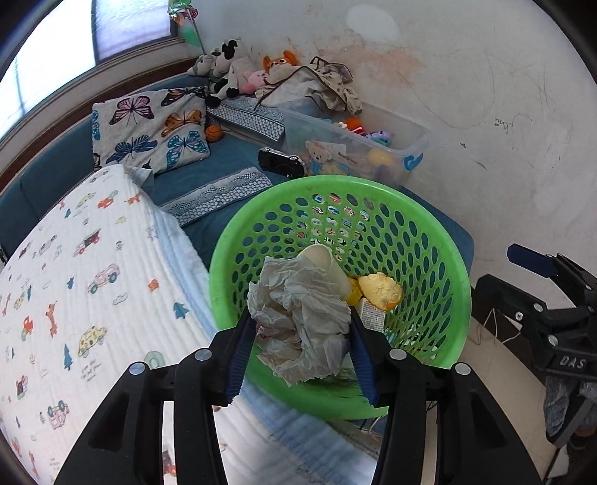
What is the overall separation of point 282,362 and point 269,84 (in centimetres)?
101.3

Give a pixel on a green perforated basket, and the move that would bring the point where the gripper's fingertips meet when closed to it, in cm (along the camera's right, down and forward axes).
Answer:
[440, 239], offset (17.1, -5.2, 10.6)

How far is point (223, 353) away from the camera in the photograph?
7.6cm

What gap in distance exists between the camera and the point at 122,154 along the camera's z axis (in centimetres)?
70.5

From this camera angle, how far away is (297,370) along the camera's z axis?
93mm

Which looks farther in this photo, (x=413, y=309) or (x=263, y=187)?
(x=263, y=187)

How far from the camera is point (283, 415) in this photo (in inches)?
5.24

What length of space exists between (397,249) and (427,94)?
606 mm

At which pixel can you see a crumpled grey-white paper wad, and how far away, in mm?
(302, 321), 90 mm

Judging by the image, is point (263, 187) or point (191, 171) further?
point (191, 171)

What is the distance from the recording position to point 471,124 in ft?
1.55

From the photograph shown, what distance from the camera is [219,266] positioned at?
19.9 cm

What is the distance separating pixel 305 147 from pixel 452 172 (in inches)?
20.16

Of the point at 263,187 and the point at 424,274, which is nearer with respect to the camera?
the point at 424,274

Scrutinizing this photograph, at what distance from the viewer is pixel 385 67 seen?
540 mm

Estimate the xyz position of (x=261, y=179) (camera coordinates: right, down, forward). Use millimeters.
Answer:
(-126, -255, 750)

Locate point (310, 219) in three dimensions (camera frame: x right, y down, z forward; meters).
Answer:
(0.017, -0.048, 0.317)

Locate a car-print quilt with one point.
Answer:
(74,290)

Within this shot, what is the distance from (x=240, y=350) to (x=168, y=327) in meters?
0.12

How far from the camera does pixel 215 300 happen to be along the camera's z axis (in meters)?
0.18
